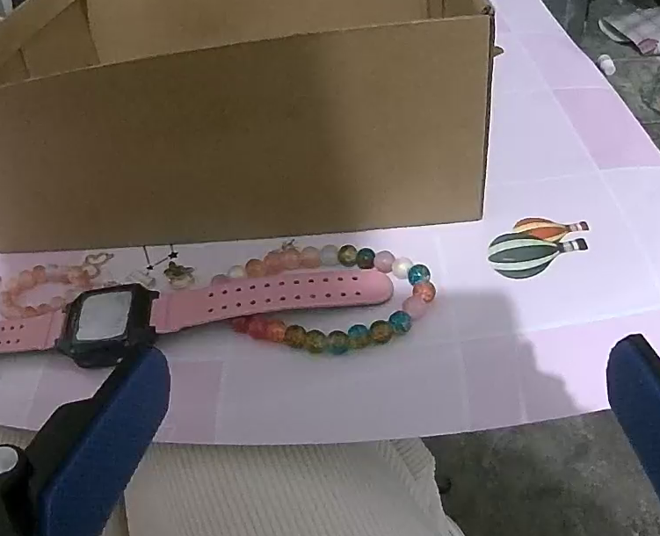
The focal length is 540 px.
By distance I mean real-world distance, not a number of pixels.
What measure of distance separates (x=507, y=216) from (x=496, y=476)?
0.484 meters

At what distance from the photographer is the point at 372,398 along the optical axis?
213mm

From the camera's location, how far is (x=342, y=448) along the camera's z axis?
0.218 metres

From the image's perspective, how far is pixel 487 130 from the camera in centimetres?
22.4

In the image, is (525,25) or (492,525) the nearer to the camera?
(525,25)

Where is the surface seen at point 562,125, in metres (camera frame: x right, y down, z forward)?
(0.146, -0.088, 0.310)

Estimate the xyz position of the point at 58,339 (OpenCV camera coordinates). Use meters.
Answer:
(-0.132, 0.038, 0.239)

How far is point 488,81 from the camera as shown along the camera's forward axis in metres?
0.205

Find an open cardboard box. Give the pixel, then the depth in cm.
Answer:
[233, 127], 22.6 cm

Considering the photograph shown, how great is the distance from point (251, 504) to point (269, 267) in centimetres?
11.5

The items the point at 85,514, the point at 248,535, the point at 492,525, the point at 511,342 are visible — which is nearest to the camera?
the point at 85,514

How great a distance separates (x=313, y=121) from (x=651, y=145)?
215 mm

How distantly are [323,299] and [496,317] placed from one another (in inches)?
3.00

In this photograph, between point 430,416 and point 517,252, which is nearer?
point 430,416

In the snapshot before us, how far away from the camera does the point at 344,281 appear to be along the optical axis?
0.811 feet

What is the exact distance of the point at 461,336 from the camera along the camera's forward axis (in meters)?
0.223

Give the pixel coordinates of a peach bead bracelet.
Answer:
(39, 290)

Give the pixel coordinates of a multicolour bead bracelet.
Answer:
(356, 316)

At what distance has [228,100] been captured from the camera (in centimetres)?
21.4

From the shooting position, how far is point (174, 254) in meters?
0.283
